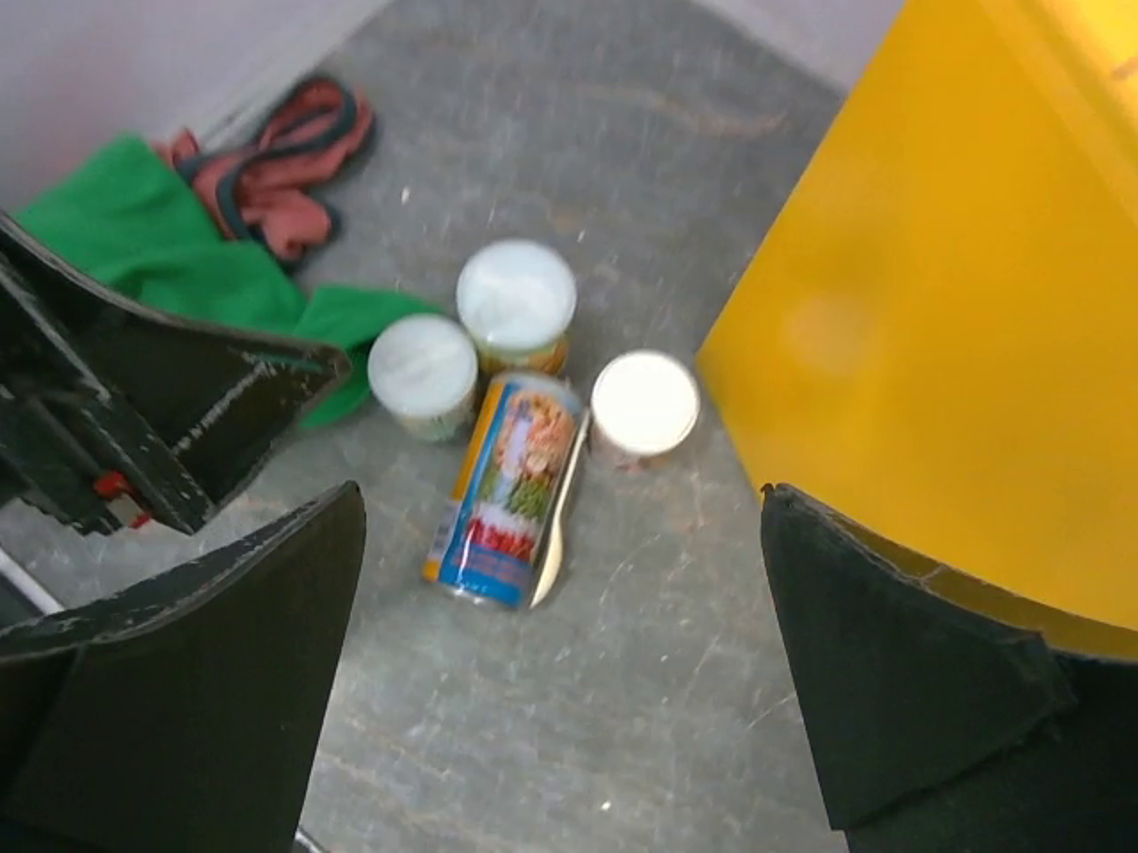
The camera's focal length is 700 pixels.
A person stands in front of the camera, facing it. Which of their hands, left or right, is nearer to the green cloth near (125, 217)? right
If only the right half of the picture were blacked out, would the green cloth near (125, 217) be mostly blacked out too? no
